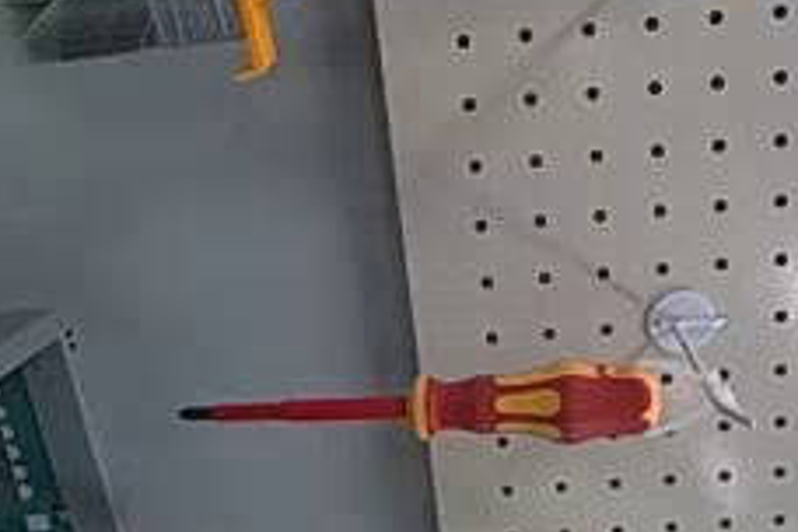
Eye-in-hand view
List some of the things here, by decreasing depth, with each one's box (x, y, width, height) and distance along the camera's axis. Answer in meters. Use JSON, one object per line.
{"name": "white pegboard hook", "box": [644, 290, 108, 137], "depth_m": 0.377}
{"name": "red yellow screwdriver", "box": [182, 360, 480, 84], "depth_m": 0.295}

